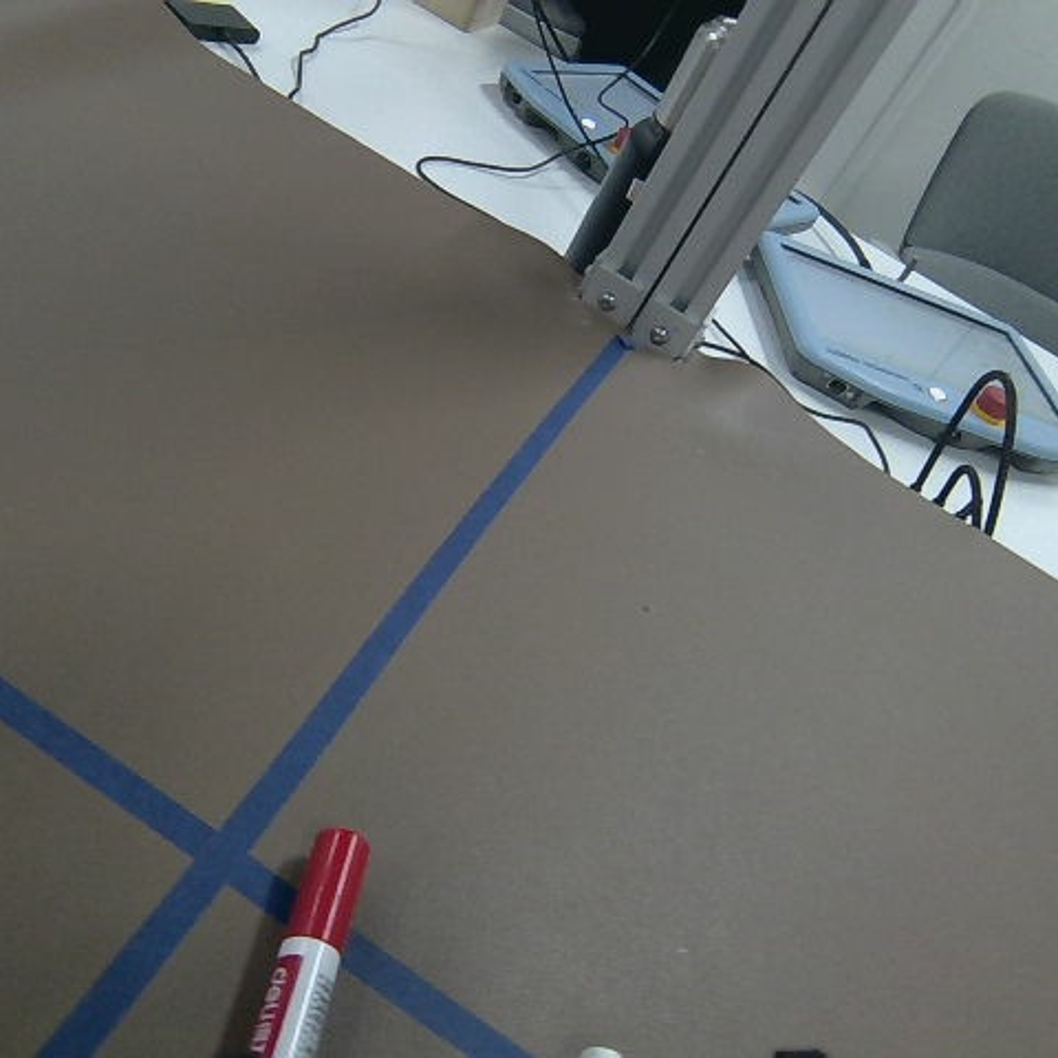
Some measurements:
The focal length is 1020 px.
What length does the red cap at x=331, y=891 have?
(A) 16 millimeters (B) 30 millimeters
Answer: B
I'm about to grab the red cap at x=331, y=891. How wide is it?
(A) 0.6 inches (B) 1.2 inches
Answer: A
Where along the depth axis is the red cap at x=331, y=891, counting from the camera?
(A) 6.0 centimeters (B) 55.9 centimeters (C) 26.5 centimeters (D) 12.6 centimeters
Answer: C
